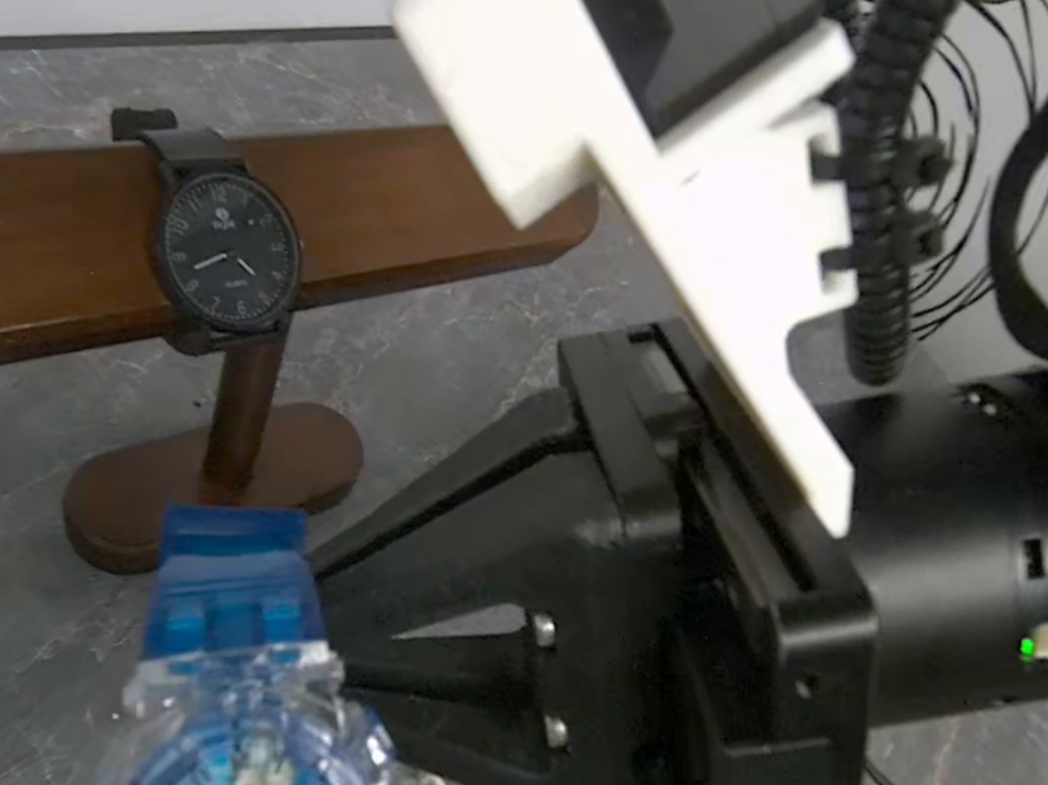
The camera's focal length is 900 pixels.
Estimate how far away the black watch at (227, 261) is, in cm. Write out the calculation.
Actual span ≈ 5.7 cm
Opposite edges: (189, 129), (250, 338)
Span in pixels = √((250 - 189)² + (338 - 129)²) = 218 px
Depth = focal length × actual span / span in pixels = 900 × 5.7 / 218 = 23.5 cm
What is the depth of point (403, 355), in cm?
46.5
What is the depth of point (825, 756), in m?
0.122
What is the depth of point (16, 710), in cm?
31.0
